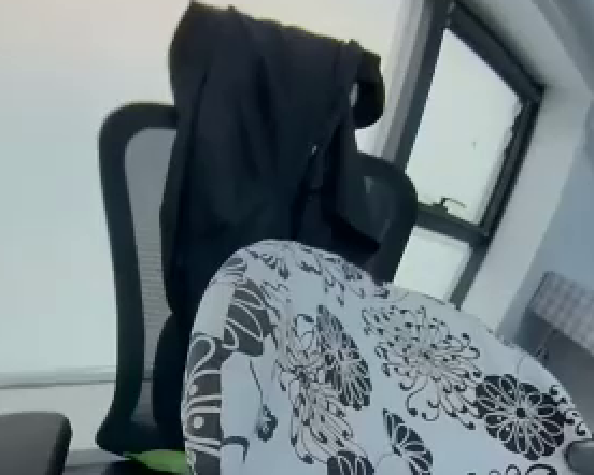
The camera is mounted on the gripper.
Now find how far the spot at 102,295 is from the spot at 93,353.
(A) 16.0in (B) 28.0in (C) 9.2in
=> C
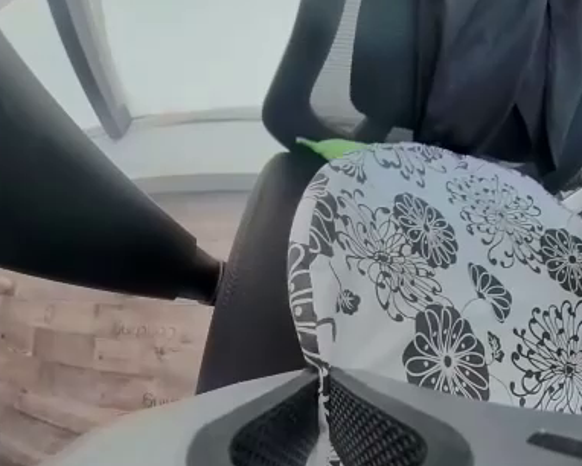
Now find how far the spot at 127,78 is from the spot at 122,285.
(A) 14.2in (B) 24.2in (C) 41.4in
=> C
